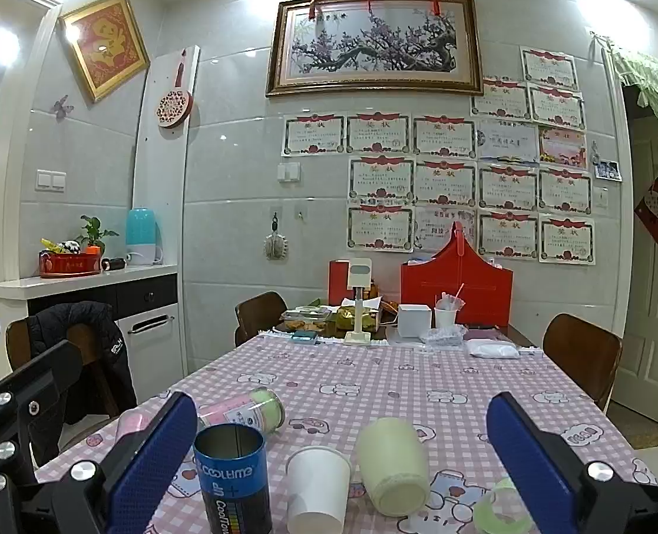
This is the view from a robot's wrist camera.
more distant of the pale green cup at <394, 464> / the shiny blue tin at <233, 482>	The pale green cup.
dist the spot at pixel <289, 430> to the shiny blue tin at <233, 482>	0.266 meters.
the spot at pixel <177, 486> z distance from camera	0.343 meters.
